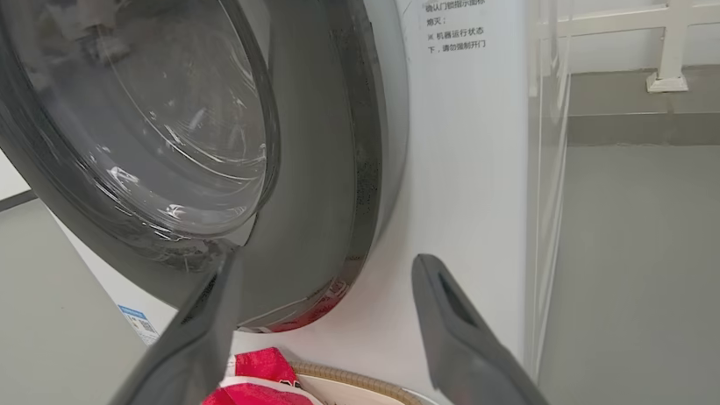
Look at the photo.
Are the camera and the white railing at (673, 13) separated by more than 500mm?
yes
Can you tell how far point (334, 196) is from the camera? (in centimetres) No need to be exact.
28cm
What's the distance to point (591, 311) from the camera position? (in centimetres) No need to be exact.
64cm
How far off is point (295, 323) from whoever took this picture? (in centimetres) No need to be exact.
37cm
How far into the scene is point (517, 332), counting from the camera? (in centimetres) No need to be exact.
34cm
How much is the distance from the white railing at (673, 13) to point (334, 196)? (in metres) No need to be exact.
1.00m
